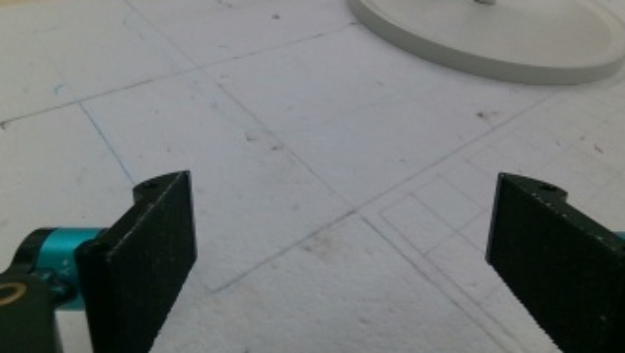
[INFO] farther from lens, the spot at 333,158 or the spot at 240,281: the spot at 333,158
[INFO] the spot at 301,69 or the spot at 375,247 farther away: the spot at 301,69
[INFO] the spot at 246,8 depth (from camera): 29.1 cm
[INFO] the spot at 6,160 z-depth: 15.8 cm
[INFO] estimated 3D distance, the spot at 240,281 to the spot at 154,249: 5.9 cm
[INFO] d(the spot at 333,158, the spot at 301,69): 7.8 cm
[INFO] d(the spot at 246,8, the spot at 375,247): 21.4 cm
